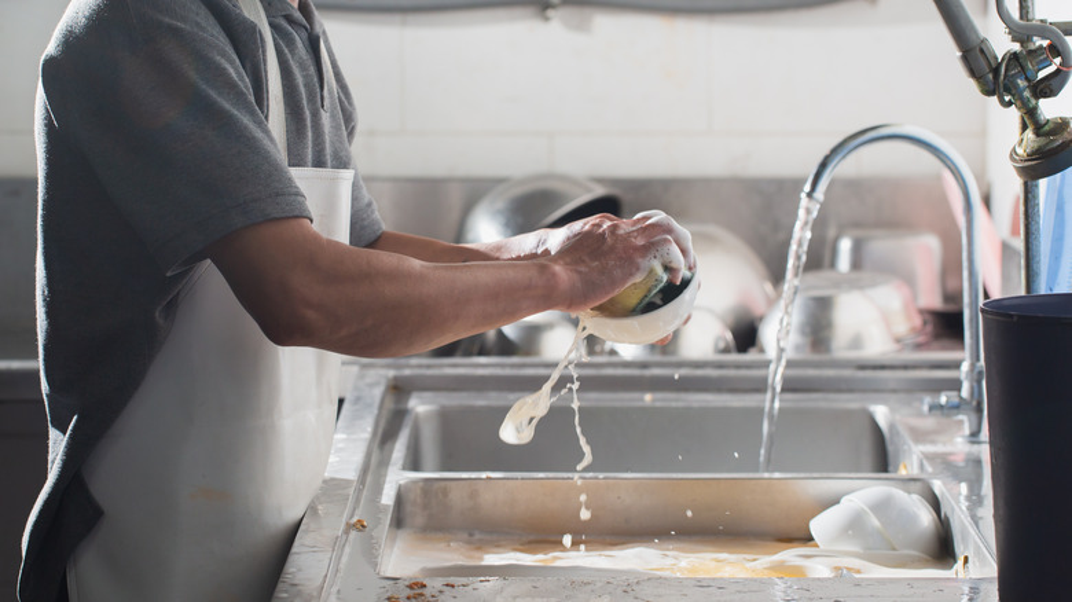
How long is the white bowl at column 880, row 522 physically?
I'd guess 0.12 meters.
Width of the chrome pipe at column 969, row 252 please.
Best guess: 0.19 meters.
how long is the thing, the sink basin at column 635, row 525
close to 0.59 meters
